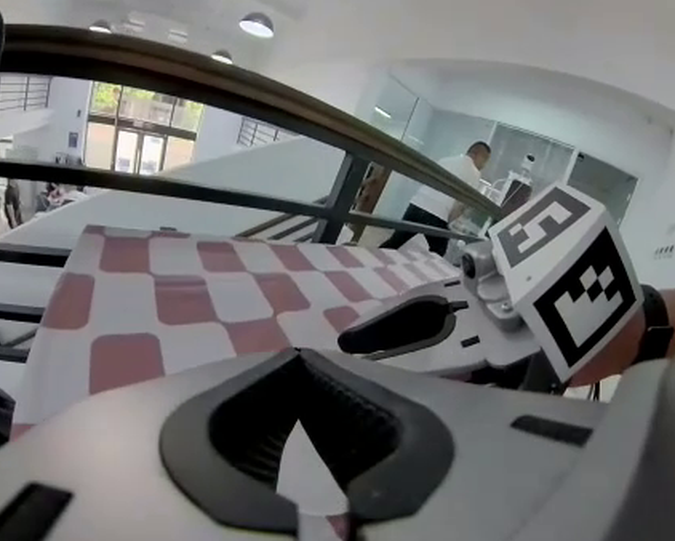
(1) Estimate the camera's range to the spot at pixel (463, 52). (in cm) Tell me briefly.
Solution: The z-distance from the camera to the spot at pixel (463, 52) is 128.1 centimeters.
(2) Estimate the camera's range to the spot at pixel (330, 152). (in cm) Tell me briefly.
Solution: The z-distance from the camera to the spot at pixel (330, 152) is 174.3 centimeters.
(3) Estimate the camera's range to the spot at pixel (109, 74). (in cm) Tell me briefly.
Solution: The z-distance from the camera to the spot at pixel (109, 74) is 14.9 centimeters.
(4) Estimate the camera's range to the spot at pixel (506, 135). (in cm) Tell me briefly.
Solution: The z-distance from the camera to the spot at pixel (506, 135) is 229.1 centimeters.
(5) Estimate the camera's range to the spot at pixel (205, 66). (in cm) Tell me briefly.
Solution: The z-distance from the camera to the spot at pixel (205, 66) is 20.0 centimeters.
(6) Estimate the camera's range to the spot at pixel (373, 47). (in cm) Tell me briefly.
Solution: The z-distance from the camera to the spot at pixel (373, 47) is 182.0 centimeters.
